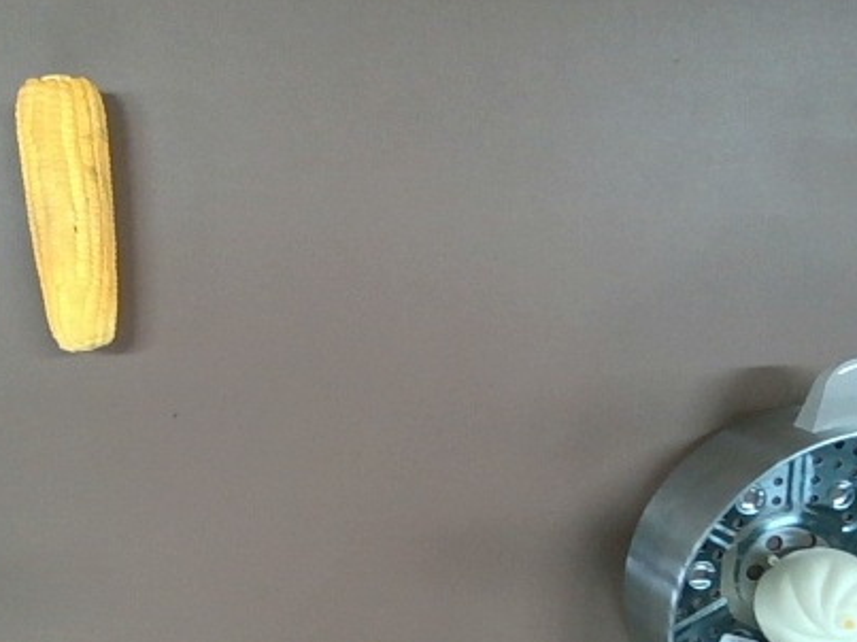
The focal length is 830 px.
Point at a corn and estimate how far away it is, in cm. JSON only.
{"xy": [60, 111], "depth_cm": 45.7}
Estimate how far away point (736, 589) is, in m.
0.573
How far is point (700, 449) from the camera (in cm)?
54.6
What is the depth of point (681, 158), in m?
0.509
